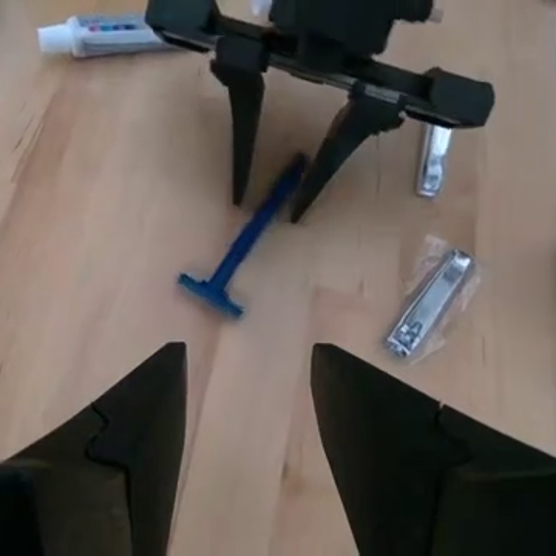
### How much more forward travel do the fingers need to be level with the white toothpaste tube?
0.256 m

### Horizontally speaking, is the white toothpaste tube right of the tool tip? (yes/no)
no

